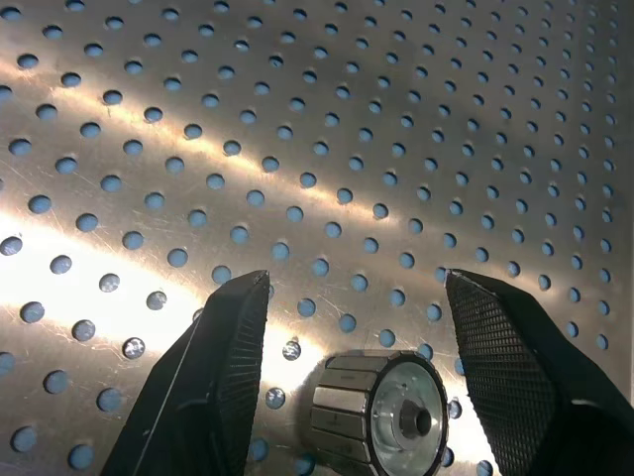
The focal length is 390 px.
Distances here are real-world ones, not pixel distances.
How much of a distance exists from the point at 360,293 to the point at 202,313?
0.107 metres

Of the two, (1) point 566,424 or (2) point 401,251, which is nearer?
(1) point 566,424

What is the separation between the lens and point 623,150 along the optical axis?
266 mm

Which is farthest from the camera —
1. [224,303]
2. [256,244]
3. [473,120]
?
[473,120]

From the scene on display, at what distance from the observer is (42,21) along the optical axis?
0.171 meters

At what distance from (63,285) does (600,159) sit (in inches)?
12.34

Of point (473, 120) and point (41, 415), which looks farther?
point (473, 120)

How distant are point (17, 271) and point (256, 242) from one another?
8.7 cm

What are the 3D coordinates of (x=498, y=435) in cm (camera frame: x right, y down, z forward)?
(3.7, 3.9, 7.6)

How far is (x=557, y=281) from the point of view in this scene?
214 millimetres

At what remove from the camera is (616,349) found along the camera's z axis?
212 mm

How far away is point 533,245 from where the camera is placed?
0.217 m

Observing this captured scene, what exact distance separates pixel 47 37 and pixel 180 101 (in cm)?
6.2

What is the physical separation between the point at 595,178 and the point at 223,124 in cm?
23.5

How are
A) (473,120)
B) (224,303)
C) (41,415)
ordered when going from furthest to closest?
(473,120), (41,415), (224,303)

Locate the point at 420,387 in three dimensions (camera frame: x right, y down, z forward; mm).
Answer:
(38, 52, 134)

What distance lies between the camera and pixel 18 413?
0.412ft

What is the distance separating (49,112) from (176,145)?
5.2cm

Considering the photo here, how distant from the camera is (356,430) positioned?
0.127 metres

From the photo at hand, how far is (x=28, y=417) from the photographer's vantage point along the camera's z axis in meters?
0.126

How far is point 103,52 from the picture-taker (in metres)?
0.175

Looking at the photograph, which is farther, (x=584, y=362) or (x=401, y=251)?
(x=401, y=251)

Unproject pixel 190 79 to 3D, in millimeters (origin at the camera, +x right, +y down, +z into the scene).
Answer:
(-56, -74, 184)
